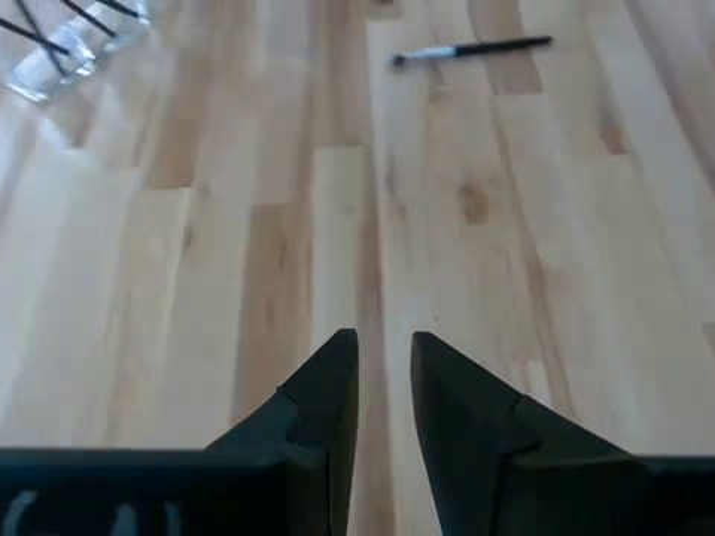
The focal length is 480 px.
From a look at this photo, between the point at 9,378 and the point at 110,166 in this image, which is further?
the point at 110,166

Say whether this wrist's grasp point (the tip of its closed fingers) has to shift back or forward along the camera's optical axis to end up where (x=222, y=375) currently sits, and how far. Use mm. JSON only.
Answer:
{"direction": "forward", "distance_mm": 168}

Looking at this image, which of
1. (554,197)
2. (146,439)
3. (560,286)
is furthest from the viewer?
(554,197)

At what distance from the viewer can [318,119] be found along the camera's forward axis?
1.217ft

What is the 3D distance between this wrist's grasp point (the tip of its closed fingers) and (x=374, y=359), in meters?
0.172

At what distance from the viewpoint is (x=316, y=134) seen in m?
0.364

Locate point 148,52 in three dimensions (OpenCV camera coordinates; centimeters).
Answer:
(-18.5, -19.0, 42.1)

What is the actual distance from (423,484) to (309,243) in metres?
0.160

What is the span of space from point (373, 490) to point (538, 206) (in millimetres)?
207

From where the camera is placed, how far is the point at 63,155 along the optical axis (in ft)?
1.204

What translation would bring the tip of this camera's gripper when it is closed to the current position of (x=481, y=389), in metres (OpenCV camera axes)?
(0.012, -0.001, -0.032)

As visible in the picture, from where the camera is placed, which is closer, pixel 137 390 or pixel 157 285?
pixel 137 390

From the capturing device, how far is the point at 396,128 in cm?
36.3

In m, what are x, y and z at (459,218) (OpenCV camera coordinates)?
(0.068, -0.033, 0.322)

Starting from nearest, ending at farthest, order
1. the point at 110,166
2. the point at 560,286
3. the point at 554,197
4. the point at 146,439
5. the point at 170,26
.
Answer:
the point at 146,439 < the point at 560,286 < the point at 554,197 < the point at 110,166 < the point at 170,26

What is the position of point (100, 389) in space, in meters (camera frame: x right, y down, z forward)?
(-0.150, 0.071, 0.277)

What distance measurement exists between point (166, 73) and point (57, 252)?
0.180 m

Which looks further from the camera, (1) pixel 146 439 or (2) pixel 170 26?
(2) pixel 170 26

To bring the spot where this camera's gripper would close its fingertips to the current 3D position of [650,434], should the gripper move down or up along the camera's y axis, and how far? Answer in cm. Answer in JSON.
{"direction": "down", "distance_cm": 6.7}

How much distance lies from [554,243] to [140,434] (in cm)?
27.2

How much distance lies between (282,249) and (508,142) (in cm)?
18.1

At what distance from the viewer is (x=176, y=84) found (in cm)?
40.0

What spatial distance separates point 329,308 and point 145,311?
0.116 meters

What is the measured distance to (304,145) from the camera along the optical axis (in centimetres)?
36.0

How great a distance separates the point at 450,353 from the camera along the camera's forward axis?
0.304ft

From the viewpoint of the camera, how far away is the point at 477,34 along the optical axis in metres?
0.409

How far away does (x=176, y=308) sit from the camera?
300 mm
